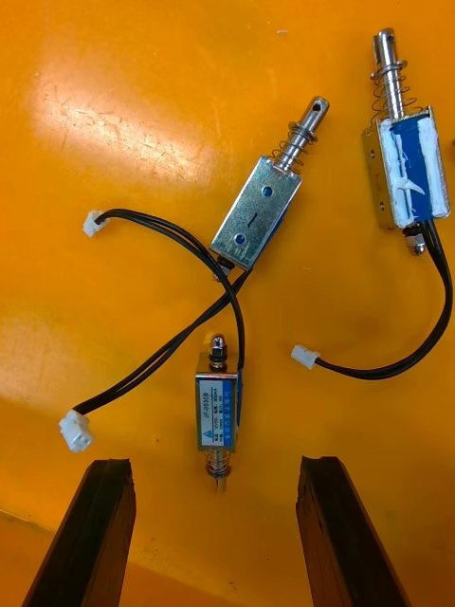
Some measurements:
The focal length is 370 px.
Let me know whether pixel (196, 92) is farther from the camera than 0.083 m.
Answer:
yes
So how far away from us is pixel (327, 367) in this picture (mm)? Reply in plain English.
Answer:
Relative to the camera, pixel (327, 367) sits at a depth of 122 mm.
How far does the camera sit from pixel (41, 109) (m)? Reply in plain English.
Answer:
Relative to the camera, pixel (41, 109) sits at a depth of 0.116 m.
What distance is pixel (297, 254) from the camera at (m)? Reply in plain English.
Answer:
From the viewpoint of this photo, pixel (297, 254) is 0.122 m away.
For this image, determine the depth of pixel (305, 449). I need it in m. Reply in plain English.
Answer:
From the viewpoint of this photo, pixel (305, 449) is 0.137 m away.
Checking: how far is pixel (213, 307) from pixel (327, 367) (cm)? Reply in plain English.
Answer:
The distance from pixel (213, 307) to pixel (327, 367) is 4.2 cm.
